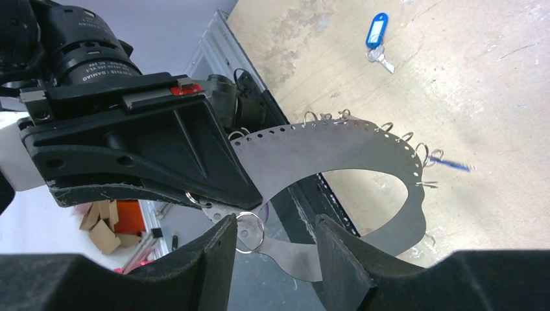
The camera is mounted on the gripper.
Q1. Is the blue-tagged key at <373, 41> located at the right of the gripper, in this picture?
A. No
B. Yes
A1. B

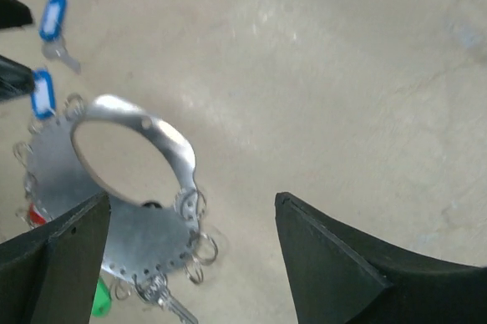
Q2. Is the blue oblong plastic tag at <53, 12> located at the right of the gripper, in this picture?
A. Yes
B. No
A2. B

